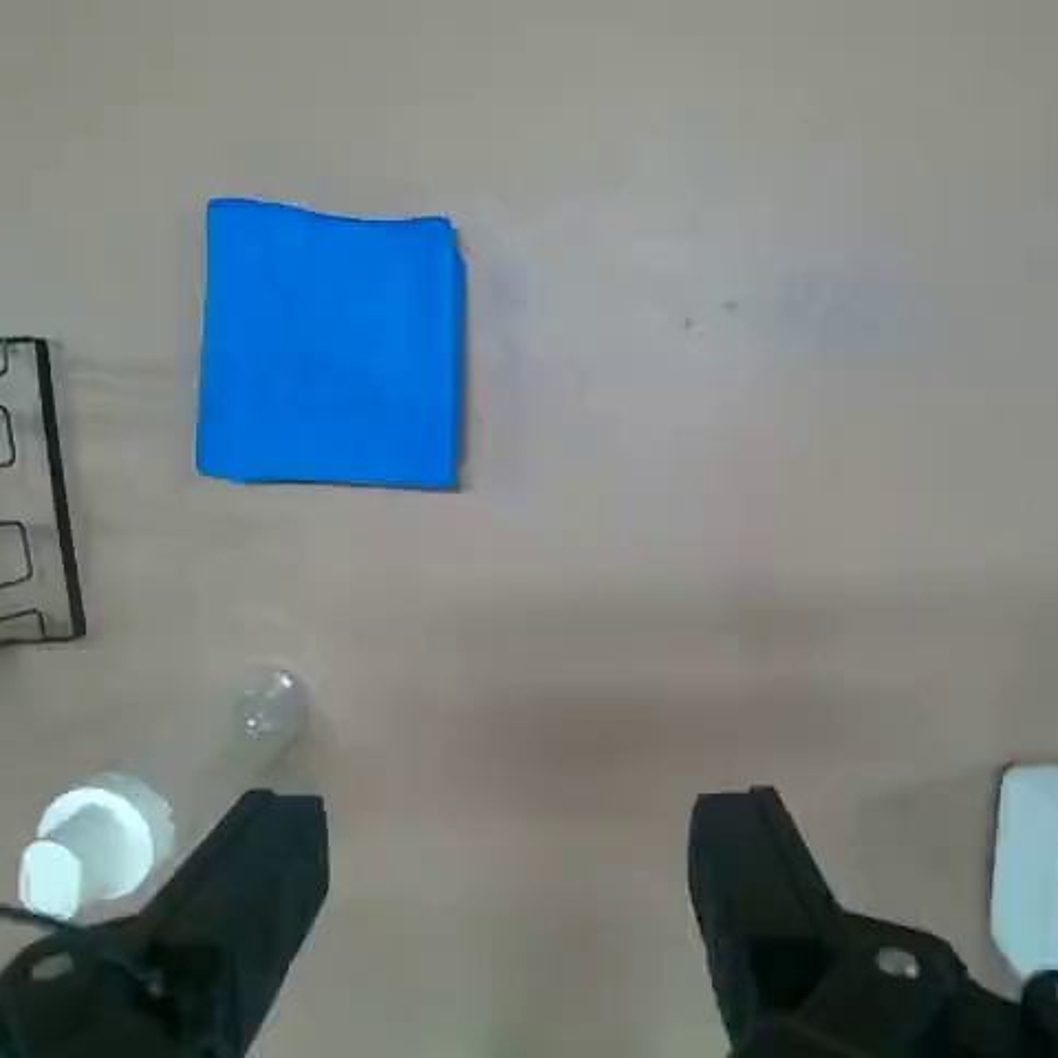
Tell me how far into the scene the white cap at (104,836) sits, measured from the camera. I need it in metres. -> It's roughly 0.427 metres from the lens.
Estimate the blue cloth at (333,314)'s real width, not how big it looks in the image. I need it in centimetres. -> Roughly 17.6 centimetres.
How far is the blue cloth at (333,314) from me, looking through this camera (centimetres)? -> Roughly 57.8 centimetres from the viewpoint.
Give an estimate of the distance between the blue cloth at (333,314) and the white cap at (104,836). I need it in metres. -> ~0.347 metres
